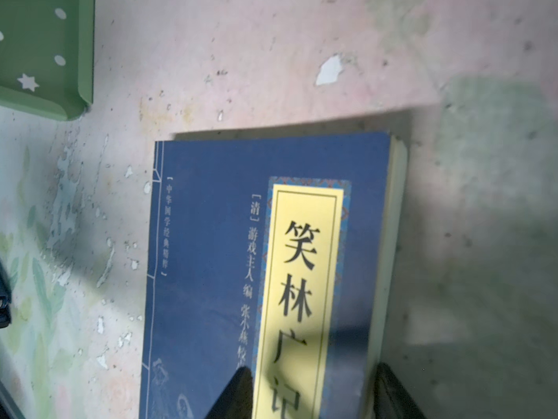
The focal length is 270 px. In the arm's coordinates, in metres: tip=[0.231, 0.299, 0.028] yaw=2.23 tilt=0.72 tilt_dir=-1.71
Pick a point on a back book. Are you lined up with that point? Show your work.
Back book: at (274, 217)
Going straight down, the gripper lands at: (304, 380)
Gap right in the image ≈ -0.010 m
Gap up in the image ≈ 0.054 m
Image right, in the arm's axes = (cos(yaw), sin(yaw)) = (cos(2.23), sin(2.23)) = (-0.612, 0.790)
Image up, in the arm's axes = (-sin(yaw), cos(yaw)) = (-0.790, -0.612)
Move = gap right · image right + gap up · image up = -0.010 · (-0.612, 0.790) + 0.054 · (-0.790, -0.612) = (-0.037, -0.041) m
New position = tip + move = (0.231, 0.299) + (-0.037, -0.041) = (0.194, 0.258) m
Distance to move = √((-0.037)² + (-0.041)²) = 0.055 m
Lined up (within 0.02 m)? 0.055 ≥ 0.02, so no
